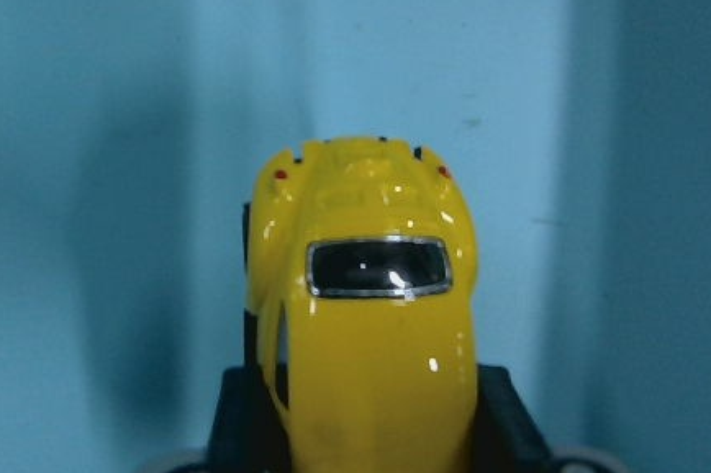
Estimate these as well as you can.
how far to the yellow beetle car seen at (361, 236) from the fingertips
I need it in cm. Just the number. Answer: 4.7
